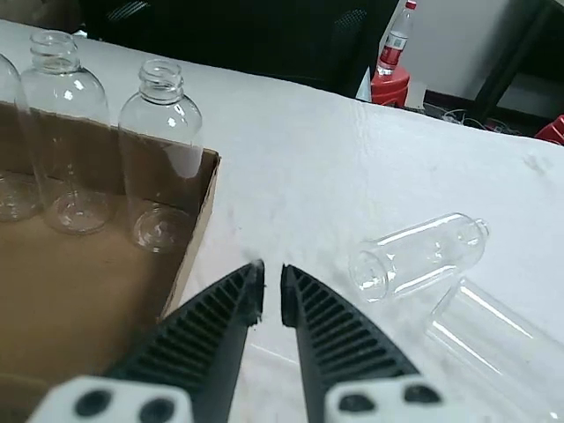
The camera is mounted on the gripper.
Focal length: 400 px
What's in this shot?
A black gripper is over a white table with clear bottles lying on the right and others standing in a brown box on the left, with a red-capped bottle in the background.

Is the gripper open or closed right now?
Slightly open

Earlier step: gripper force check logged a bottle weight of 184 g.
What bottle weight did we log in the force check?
The logged bottle weight was 184 g.

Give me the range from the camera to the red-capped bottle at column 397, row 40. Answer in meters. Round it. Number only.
1.38

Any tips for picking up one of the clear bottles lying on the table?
Grip gently around the body; it may roll

